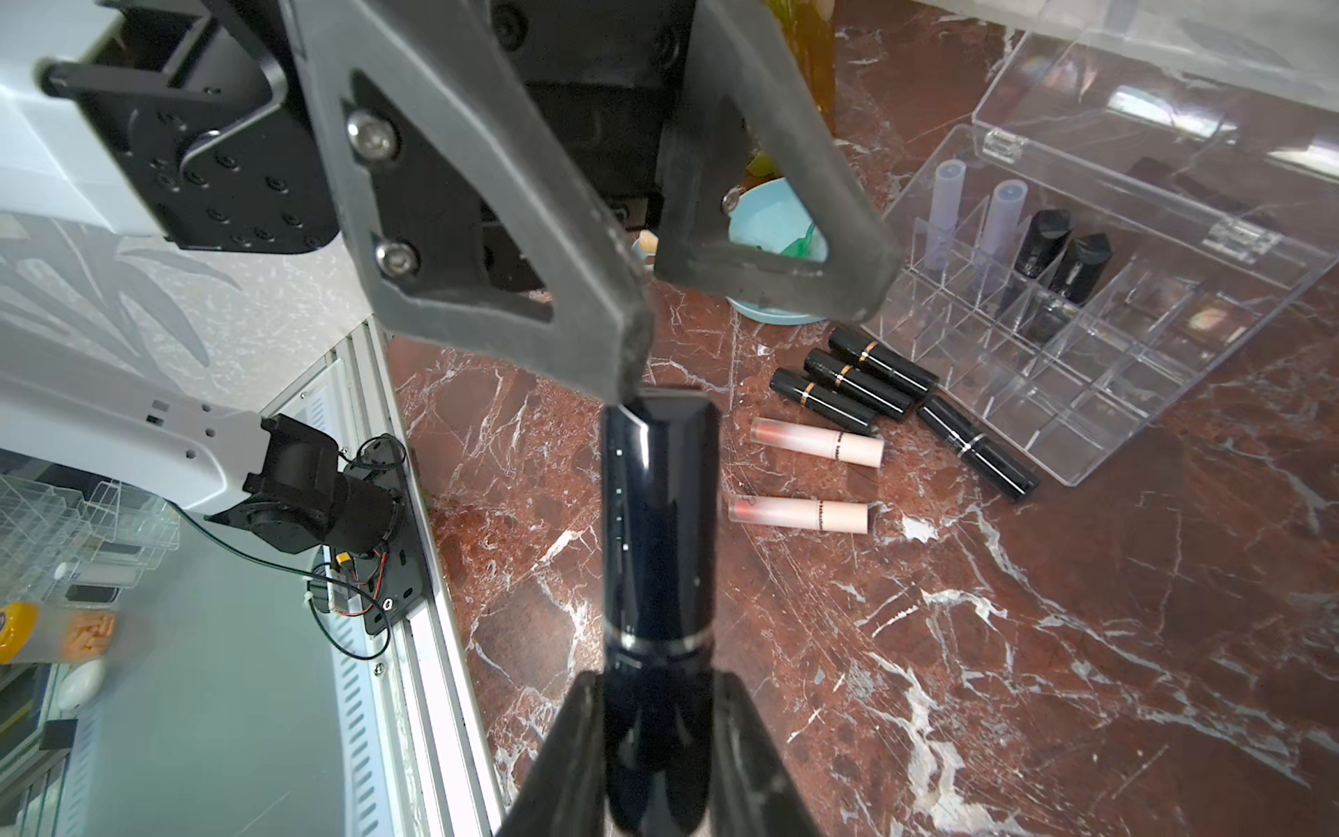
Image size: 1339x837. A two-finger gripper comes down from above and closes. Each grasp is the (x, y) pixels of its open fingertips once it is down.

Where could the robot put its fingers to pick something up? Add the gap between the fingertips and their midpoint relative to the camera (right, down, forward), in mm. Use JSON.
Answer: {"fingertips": [[792, 545], [796, 488]], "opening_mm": 39, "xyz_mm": [99, 62, 332]}

